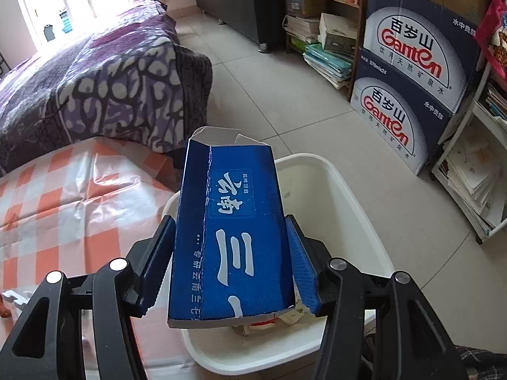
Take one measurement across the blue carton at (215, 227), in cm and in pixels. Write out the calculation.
True size ~ 5.2 cm
Opposite edges: (177, 227), (285, 227)
Size in pixels = 285 - 177 = 108 px
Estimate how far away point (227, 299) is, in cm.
8.3
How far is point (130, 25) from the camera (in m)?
0.62
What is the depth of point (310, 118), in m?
0.72
